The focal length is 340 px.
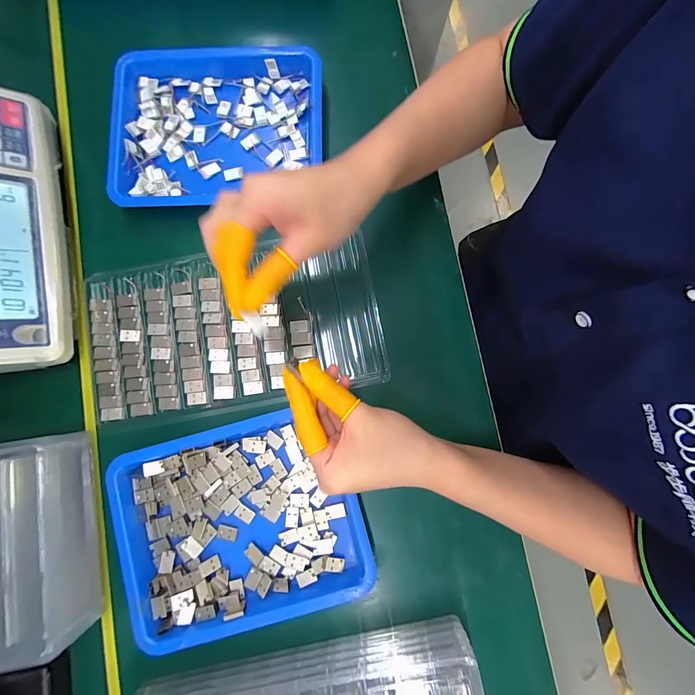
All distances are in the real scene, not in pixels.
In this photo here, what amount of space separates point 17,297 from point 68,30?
375 mm

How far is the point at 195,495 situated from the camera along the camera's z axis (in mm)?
321

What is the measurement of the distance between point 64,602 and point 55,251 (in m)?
0.318

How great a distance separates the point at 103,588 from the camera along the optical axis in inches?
12.62

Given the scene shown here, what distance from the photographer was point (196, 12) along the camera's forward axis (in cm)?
43.1

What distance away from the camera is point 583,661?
1048 millimetres

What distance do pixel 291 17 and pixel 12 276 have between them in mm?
443

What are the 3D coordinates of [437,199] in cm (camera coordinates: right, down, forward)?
(9.5, -15.6, 36.1)

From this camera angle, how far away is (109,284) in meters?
0.355

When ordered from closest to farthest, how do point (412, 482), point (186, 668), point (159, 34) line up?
point (412, 482), point (186, 668), point (159, 34)

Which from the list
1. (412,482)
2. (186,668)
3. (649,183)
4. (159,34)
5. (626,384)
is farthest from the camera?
(159,34)

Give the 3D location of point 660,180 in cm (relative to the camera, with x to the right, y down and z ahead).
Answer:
(15.4, -8.2, 16.8)

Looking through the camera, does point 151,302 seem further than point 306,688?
Yes

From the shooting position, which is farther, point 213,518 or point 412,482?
point 213,518

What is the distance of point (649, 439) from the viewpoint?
0.189 m

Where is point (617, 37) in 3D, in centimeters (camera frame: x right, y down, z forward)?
(15.5, -17.8, 19.7)

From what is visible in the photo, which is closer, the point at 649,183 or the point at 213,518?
the point at 649,183

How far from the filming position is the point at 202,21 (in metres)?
0.434

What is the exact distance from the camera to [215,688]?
296 mm

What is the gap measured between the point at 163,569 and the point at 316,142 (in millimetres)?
448

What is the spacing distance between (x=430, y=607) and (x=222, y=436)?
25.0 cm

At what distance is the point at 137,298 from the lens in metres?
0.350

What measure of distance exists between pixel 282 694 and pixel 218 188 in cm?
46.4
